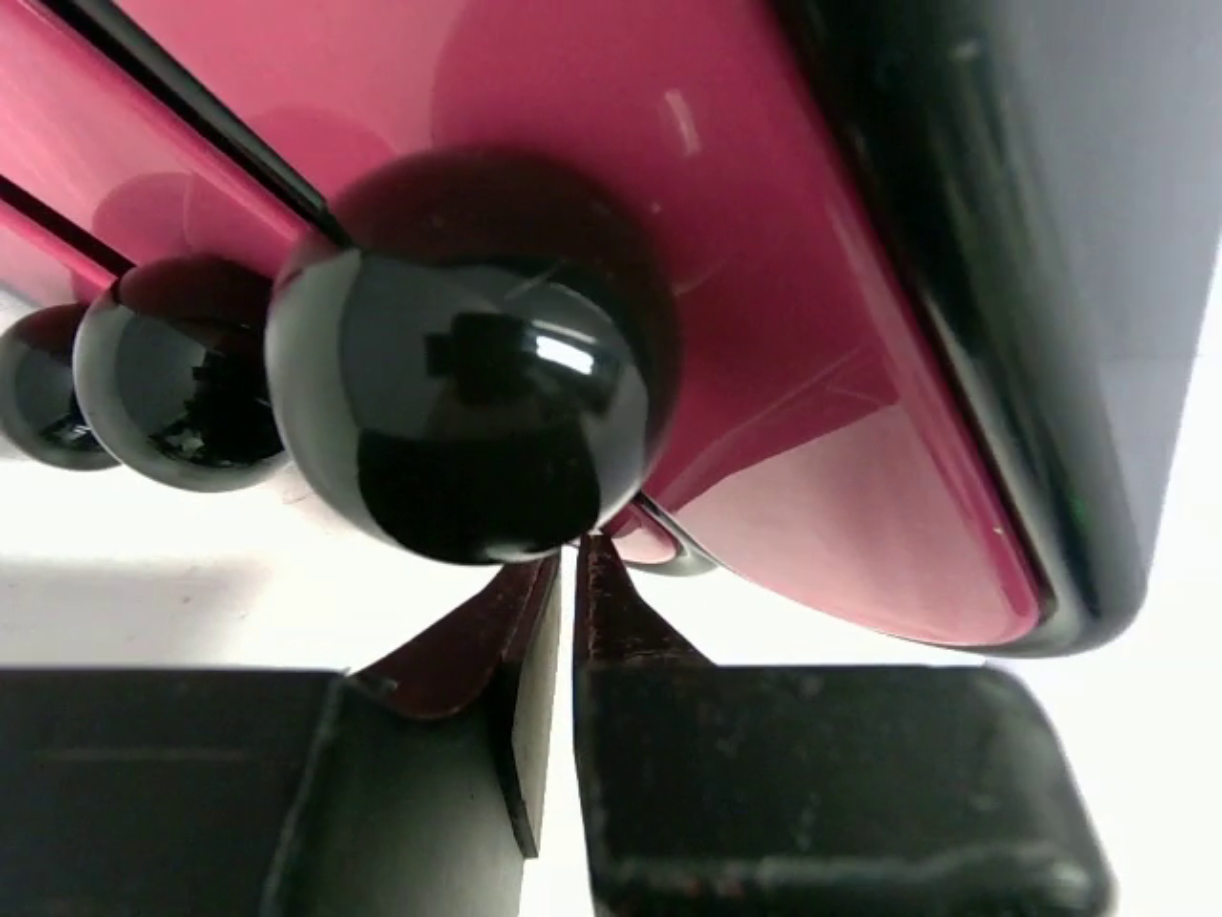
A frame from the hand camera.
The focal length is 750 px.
Along the viewing direction, how far away is the black knob at (472, 362)? (Unit: mm) Number only. 57
Edge to edge, how wide is the black knob at (472, 362)? (Unit: mm) Number only. 35
